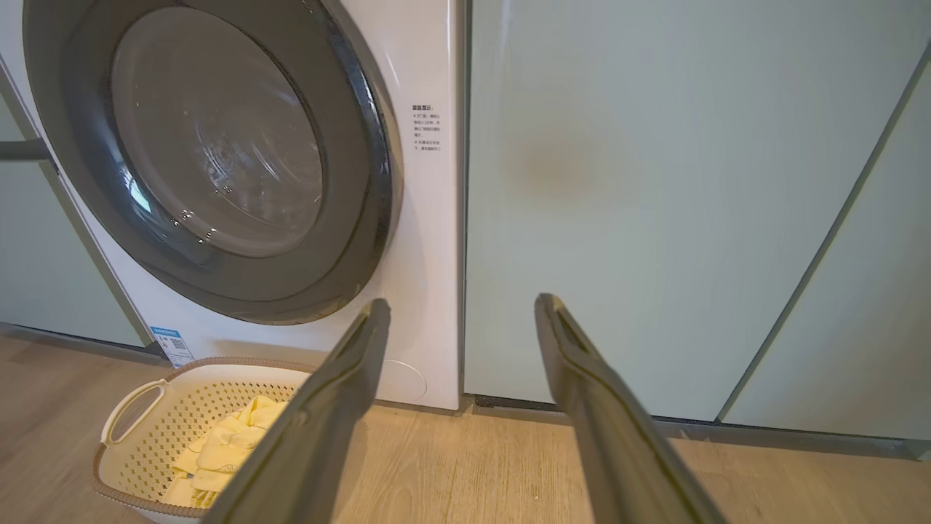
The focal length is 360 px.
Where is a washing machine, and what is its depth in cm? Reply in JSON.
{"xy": [247, 118], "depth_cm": 42.4}
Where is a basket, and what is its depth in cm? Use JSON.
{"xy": [208, 388], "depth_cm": 58.4}
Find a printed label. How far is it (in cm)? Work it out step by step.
Position in the image: (428, 128)
Endpoints: (426, 105), (426, 151)
Size in pixels = 151 - 105 = 46 px
True size ~ 4.6 cm
Depth = focal length * true size / size in pixels = 360 * 4.6 / 46 = 36.0 cm
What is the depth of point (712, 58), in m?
0.313
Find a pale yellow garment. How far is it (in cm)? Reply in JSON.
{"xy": [208, 463], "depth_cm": 46.7}
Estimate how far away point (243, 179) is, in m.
0.470
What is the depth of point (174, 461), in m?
0.544
